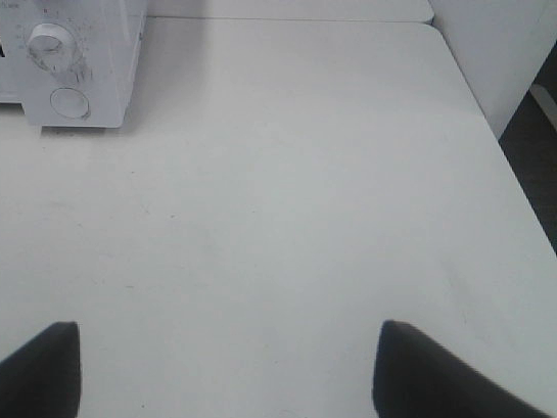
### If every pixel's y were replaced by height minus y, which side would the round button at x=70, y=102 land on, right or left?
left

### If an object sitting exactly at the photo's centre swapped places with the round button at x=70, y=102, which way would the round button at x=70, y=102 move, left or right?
right

